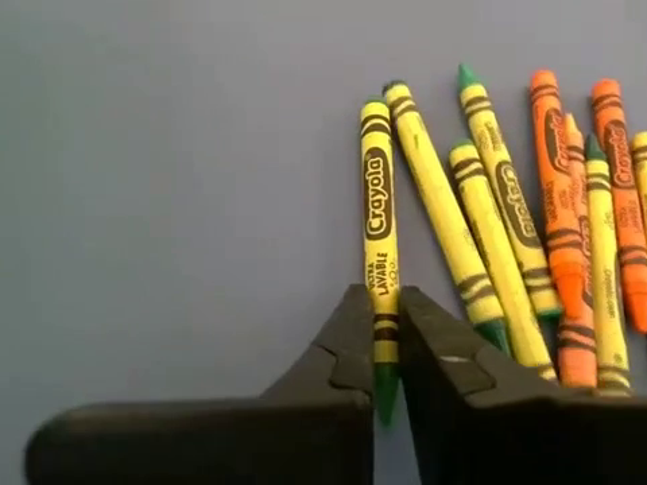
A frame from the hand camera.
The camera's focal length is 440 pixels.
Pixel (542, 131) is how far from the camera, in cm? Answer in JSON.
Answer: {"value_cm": 13.3}
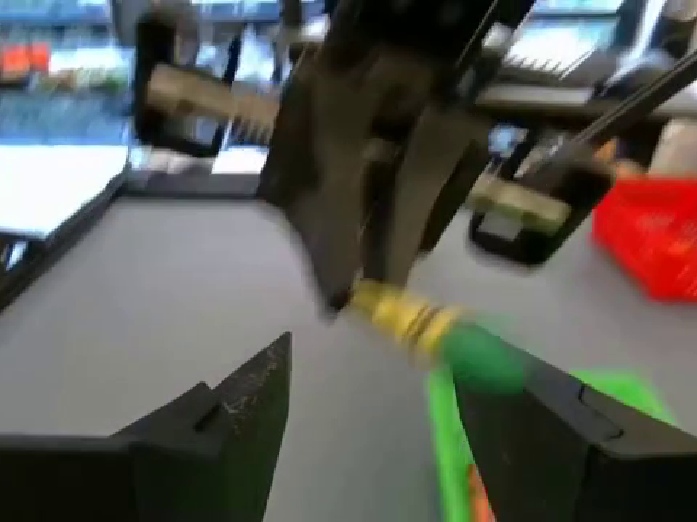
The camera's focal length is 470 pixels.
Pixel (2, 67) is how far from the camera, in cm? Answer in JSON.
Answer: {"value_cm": 174.2}
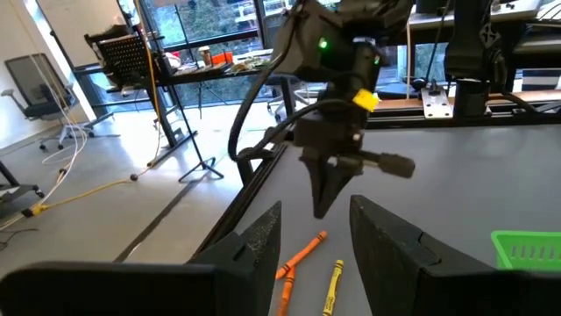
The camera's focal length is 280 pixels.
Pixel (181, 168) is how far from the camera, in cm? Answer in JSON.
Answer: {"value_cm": 253.7}
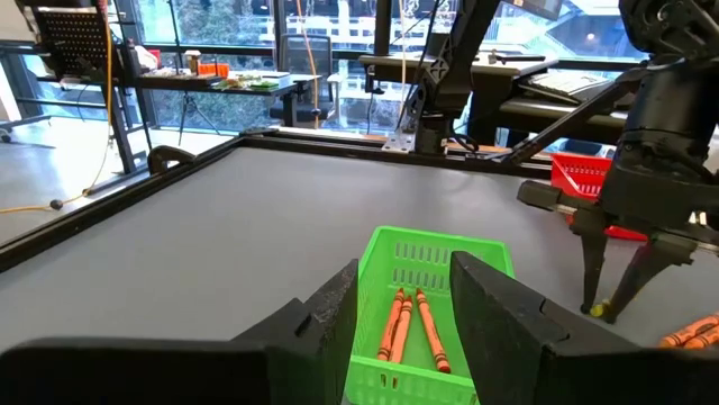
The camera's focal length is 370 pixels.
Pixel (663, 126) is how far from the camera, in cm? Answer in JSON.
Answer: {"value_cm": 27.5}
